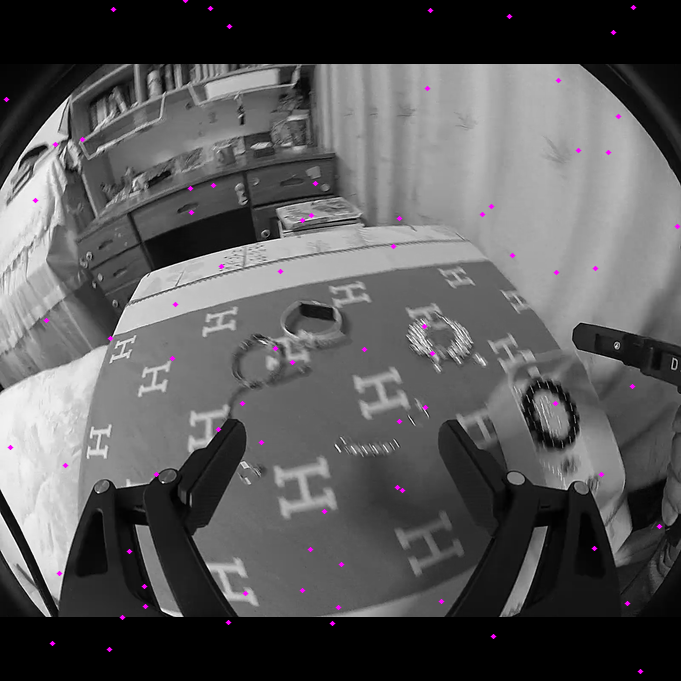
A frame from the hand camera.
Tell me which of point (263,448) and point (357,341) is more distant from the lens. Point (357,341).
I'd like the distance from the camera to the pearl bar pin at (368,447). Approximately 8.5 in.
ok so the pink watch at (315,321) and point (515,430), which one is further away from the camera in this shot The pink watch at (315,321).
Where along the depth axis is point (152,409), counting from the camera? Approximately 9.3 in.
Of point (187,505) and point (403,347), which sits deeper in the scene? Point (403,347).
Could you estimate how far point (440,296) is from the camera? Approximately 13.1 in.
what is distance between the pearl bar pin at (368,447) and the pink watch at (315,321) Approximately 6.3 in.
